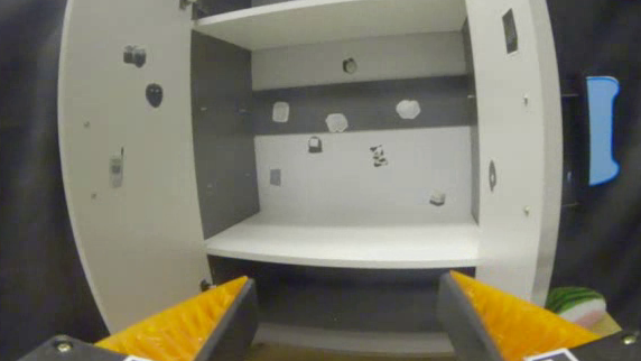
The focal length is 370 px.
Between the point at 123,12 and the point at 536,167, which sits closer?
the point at 536,167

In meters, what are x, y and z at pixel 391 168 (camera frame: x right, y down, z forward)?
(0.159, -0.028, 0.793)

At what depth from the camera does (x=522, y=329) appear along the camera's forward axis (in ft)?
0.326

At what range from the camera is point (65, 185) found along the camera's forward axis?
0.349 m

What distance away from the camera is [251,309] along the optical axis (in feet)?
0.487

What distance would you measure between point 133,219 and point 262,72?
0.521 m

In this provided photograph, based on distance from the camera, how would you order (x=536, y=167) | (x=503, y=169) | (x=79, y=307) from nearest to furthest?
1. (x=536, y=167)
2. (x=503, y=169)
3. (x=79, y=307)

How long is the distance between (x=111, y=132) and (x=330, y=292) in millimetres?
675

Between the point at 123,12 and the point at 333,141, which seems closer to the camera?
the point at 123,12

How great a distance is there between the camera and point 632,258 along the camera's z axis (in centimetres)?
76.7

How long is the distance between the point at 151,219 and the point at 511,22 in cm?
53.4

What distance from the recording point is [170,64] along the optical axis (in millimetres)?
509

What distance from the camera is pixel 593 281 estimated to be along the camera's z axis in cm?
82.6

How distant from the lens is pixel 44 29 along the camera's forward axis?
1.915ft

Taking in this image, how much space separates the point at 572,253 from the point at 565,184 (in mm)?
245

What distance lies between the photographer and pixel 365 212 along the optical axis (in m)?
0.834

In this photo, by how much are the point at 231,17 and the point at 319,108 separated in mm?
329

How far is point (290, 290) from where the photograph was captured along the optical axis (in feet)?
2.937

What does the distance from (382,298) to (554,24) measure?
886 millimetres

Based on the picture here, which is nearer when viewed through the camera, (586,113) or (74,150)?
(74,150)

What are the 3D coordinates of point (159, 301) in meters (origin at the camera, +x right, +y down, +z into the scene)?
(-0.253, 0.223, 0.503)

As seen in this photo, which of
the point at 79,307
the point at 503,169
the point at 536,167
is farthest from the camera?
the point at 79,307

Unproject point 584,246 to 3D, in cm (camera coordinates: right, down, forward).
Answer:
(73.5, 24.3, 80.9)
